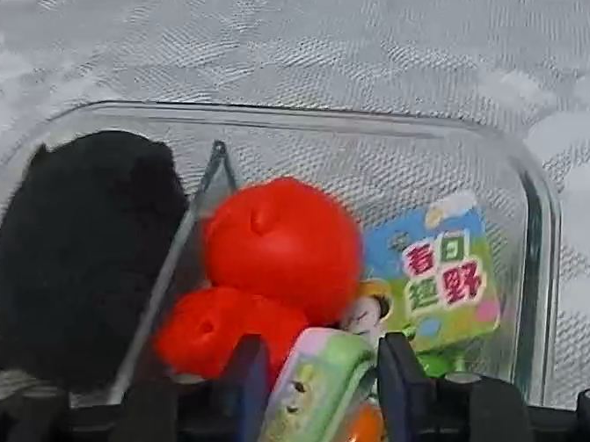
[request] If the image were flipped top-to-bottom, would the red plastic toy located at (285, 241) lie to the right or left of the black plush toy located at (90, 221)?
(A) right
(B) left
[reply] (A) right
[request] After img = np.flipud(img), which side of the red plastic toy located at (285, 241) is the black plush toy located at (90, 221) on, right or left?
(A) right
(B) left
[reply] (B) left
